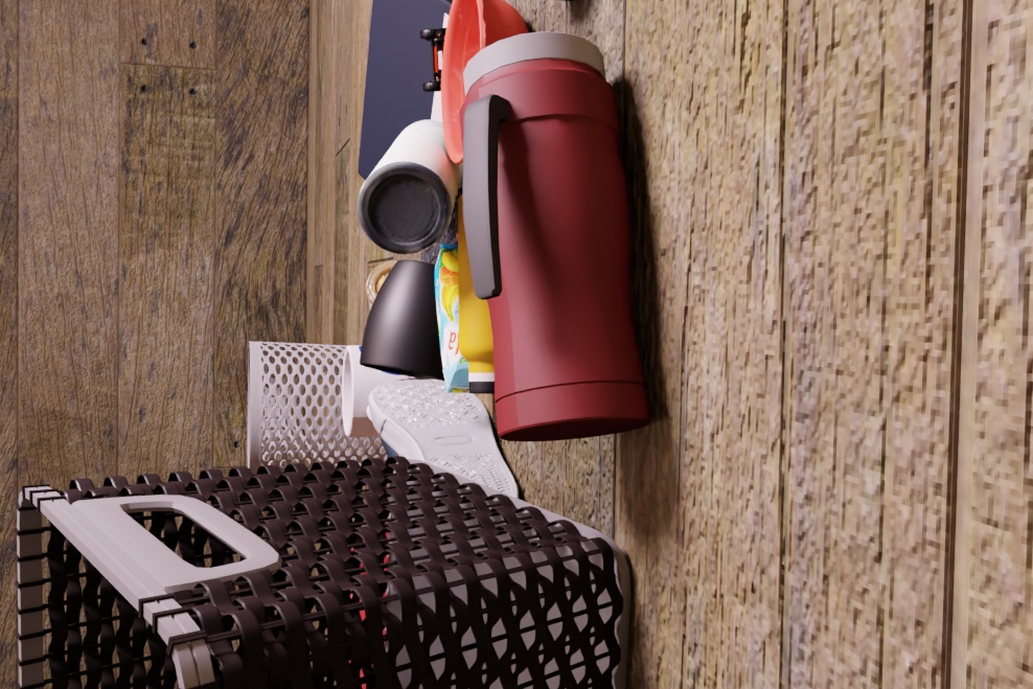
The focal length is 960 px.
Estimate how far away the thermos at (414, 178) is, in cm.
75.8
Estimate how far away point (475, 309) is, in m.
0.68
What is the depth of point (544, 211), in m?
0.45
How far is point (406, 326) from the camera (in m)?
0.85
